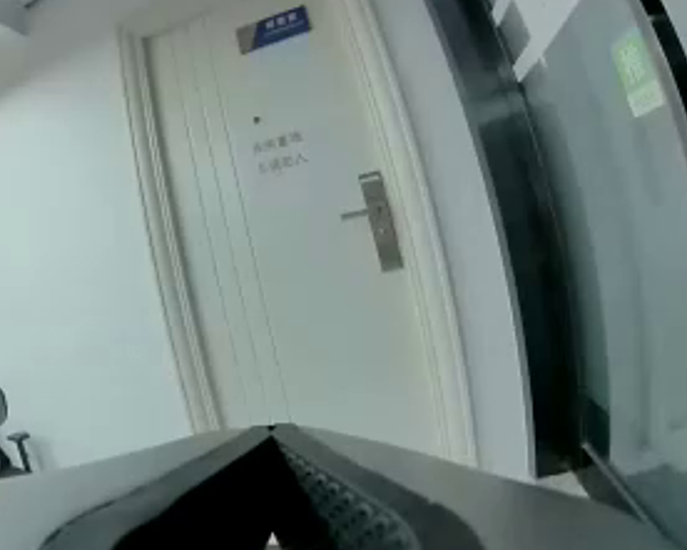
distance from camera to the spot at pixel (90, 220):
1.363 m
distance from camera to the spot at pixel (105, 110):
1.310 m
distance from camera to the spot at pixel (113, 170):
1.330 m
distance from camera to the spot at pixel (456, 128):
1.202 m
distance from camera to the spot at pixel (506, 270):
1.201 m
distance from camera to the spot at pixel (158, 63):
1.309 m
